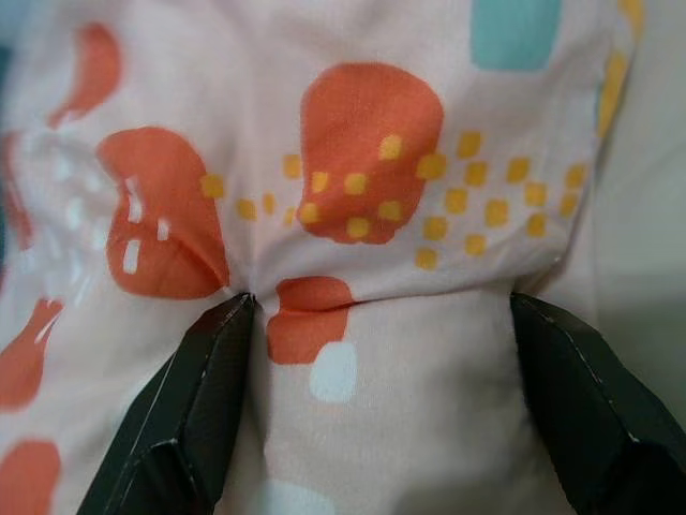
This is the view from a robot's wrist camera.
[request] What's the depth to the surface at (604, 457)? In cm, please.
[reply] 7.0 cm
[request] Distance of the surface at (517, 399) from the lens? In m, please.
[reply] 0.087 m
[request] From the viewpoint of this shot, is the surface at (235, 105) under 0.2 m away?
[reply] Yes
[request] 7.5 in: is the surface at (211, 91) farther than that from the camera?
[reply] No
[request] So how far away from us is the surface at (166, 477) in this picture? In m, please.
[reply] 0.068 m
